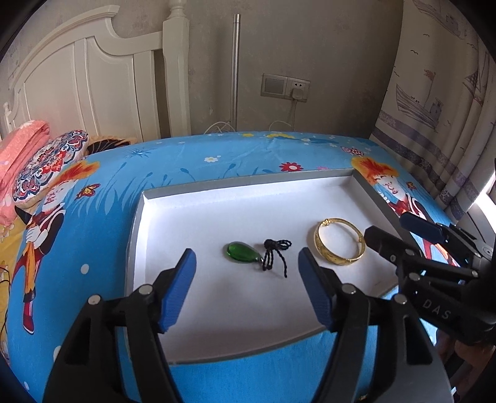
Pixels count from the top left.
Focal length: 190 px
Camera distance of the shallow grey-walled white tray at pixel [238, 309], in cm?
It's roughly 14 centimeters from the lens.

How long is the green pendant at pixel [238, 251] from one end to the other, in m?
It comes to about 0.03 meters.

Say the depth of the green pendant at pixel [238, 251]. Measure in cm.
The green pendant at pixel [238, 251] sits about 17 centimeters away.

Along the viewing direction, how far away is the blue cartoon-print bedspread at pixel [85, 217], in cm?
Roughly 19 centimeters from the viewpoint.

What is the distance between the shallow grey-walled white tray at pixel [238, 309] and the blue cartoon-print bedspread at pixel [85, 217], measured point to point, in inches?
Somewhere around 9 inches.

